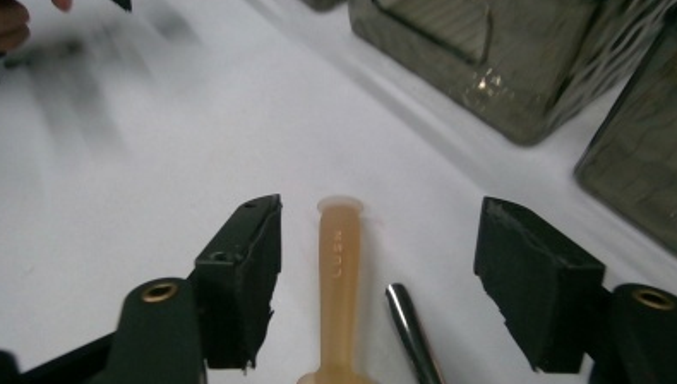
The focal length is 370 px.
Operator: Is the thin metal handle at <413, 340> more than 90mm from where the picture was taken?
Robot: yes
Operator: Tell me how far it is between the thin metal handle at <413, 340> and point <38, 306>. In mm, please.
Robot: 180mm
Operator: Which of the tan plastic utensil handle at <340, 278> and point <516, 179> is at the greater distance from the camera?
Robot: point <516, 179>
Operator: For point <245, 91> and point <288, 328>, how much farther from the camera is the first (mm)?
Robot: 90mm
